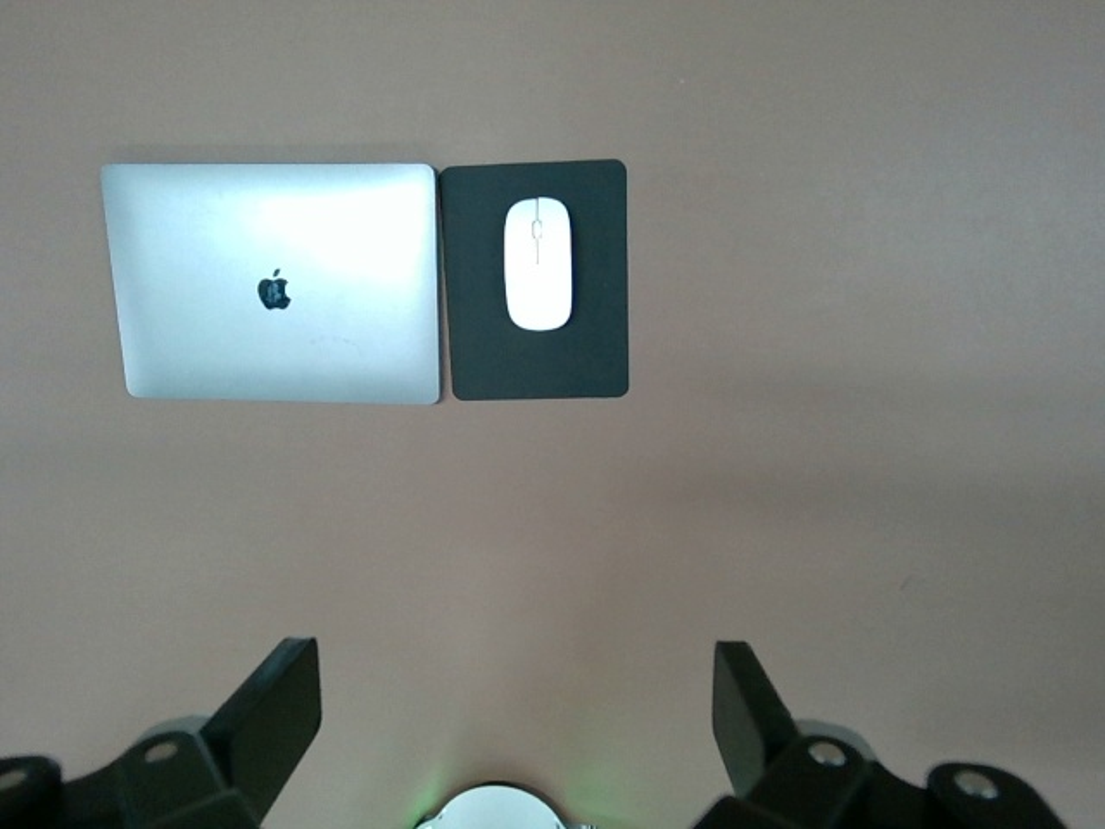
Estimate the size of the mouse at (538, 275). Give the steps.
Physical size ≈ 11.5 cm
Edge pixels: (538, 197), (538, 330)
Size in pixels = 330 − 197 = 133 px
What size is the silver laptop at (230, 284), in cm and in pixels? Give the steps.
Physical size ≈ 30.4 cm
Edge pixels: (114, 284), (435, 284)
Size in pixels = 435 − 114 = 321 px
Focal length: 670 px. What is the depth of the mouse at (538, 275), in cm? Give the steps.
Depth = focal length × physical size / size in pixels = 670 × 11.5 / 133 = 57.9 cm
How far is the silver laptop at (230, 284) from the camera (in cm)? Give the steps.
Depth = focal length × physical size / size in pixels = 670 × 30.4 / 321 = 63.5 cm
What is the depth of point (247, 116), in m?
0.583
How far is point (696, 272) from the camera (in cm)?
59.3
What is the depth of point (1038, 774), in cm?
68.3
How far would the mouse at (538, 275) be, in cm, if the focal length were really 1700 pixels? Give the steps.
Depth = focal length × physical size / size in pixels = 1700 × 11.5 / 133 = 147.0 cm
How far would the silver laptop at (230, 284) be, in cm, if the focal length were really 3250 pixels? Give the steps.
Depth = focal length × physical size / size in pixels = 3250 × 30.4 / 321 = 307.8 cm
